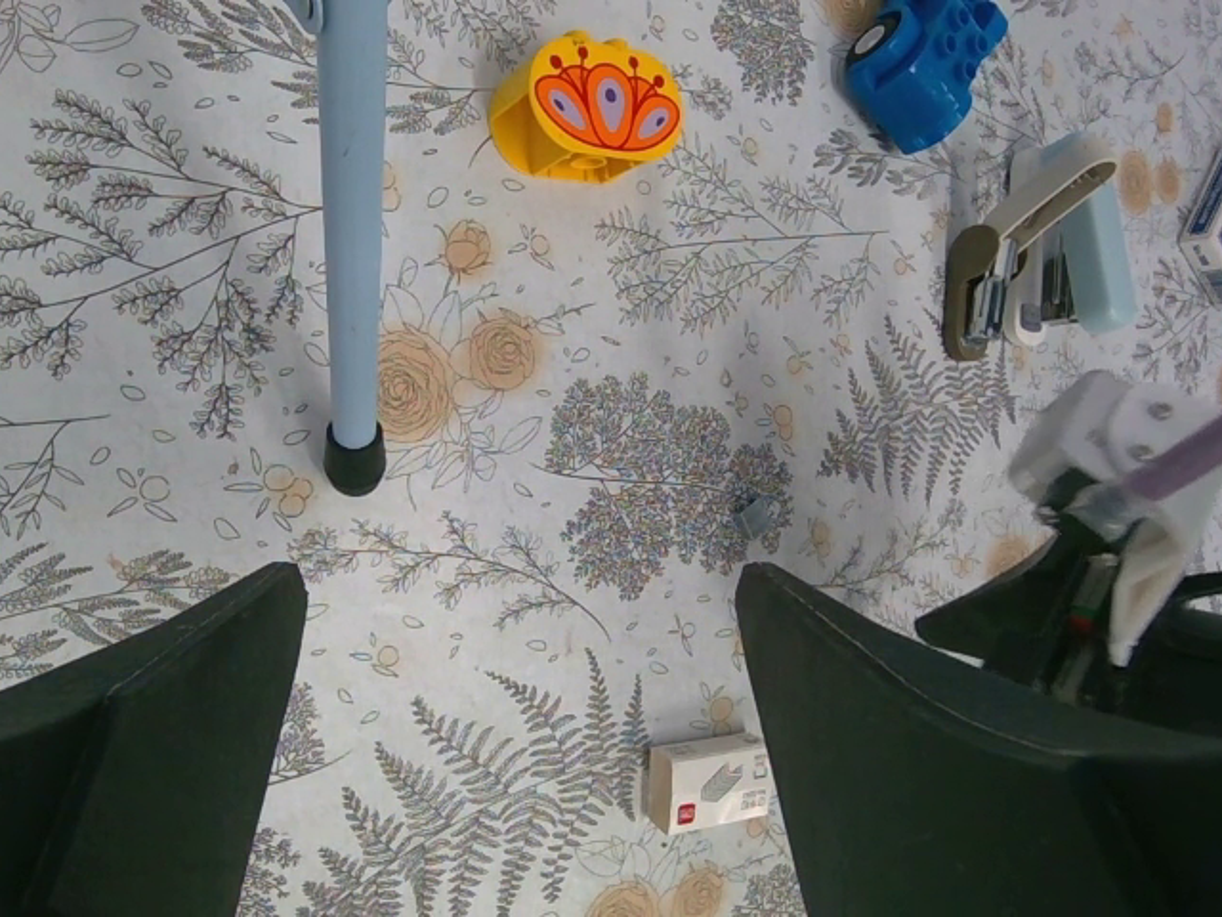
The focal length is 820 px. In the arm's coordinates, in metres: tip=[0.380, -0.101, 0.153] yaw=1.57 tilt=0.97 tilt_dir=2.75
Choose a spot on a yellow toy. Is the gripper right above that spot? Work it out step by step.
Yellow toy: pixel (585, 106)
Where the gripper would land: (322, 521)
Offset right in the image ≈ 0.080 m
Offset up in the image ≈ 0.141 m
Image right, in the arm's axes = (cos(yaw), sin(yaw)) = (cos(1.57), sin(1.57)) = (0.001, 1.000)
Image up, in the arm's axes = (-sin(yaw), cos(yaw)) = (-1.000, 0.001)
Move = offset right × image right + offset up × image up = 0.080 × (0.001, 1.000) + 0.141 × (-1.000, 0.001) = (-0.141, 0.080) m
New position = tip + move = (0.380, -0.101) + (-0.141, 0.080) = (0.239, -0.021) m
Distance to move = √((-0.141)² + 0.080²) = 0.162 m
Lined up (within 0.02 m)? 0.162 ≥ 0.02, so no
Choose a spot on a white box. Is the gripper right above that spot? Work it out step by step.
White box: pixel (709, 784)
Where the gripper would land: (322, 521)
Offset right in the image ≈ 0.155 m
Offset up in the image ≈ -0.112 m
Image right, in the arm's axes = (cos(yaw), sin(yaw)) = (cos(1.57), sin(1.57)) = (0.001, 1.000)
Image up, in the arm's axes = (-sin(yaw), cos(yaw)) = (-1.000, 0.001)
Move = offset right × image right + offset up × image up = 0.155 × (0.001, 1.000) + (-0.112) × (-1.000, 0.001) = (0.112, 0.155) m
New position = tip + move = (0.380, -0.101) + (0.112, 0.155) = (0.492, 0.054) m
Distance to move = √(0.112² + 0.155²) = 0.191 m
Lined up (within 0.02 m)? 0.191 ≥ 0.02, so no
